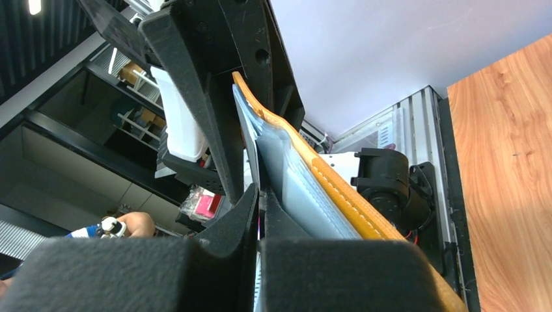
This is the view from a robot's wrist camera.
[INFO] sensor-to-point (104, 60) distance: 4041 mm
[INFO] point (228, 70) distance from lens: 171 mm
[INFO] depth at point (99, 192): 3904 mm
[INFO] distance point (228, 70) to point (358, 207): 123 mm
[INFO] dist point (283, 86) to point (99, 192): 4488 mm
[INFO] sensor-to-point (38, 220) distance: 3248 mm
